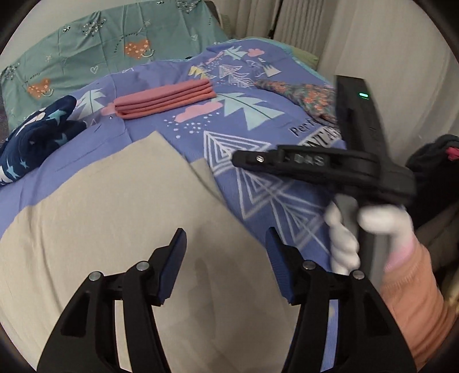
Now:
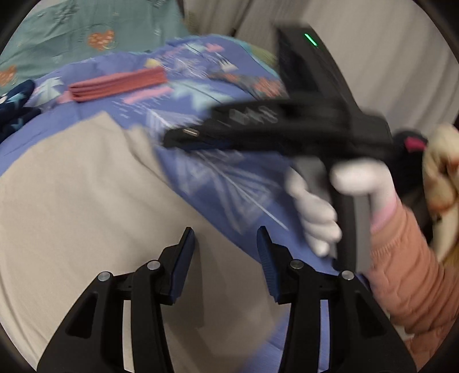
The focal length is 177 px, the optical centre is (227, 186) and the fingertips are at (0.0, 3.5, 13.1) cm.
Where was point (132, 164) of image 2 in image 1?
[193, 189]
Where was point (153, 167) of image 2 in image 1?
[214, 191]
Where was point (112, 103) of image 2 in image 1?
[163, 122]
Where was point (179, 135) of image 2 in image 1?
[246, 157]
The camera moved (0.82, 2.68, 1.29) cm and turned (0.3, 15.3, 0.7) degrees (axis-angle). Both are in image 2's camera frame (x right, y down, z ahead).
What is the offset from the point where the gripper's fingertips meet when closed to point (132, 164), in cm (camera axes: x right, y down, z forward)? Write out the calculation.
Same point in image 1: (193, 189)
Lens distortion: too large to triangulate
Depth by eye ≈ 14.6 cm
Right of the camera ≈ -8.8 cm
Down from the camera ≈ -2.1 cm
From the fingertips = (right, down, depth) - fingertips = (-8.8, -2.1, 14.6) - (0.0, 3.5, 13.1) = (-8.8, -5.6, 1.5) cm
Between the fingers? no
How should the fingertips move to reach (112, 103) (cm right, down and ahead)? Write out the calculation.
Same point in image 1: (163, 122)
Lens distortion: too large to triangulate
Depth by eye ≈ 21.0 cm
Right of the camera ≈ -17.9 cm
Down from the camera ≈ -12.9 cm
From the fingertips = (right, down, depth) - fingertips = (-17.9, -12.9, 21.0) - (0.0, 3.5, 13.1) = (-17.9, -16.4, 7.9) cm
Between the fingers? no
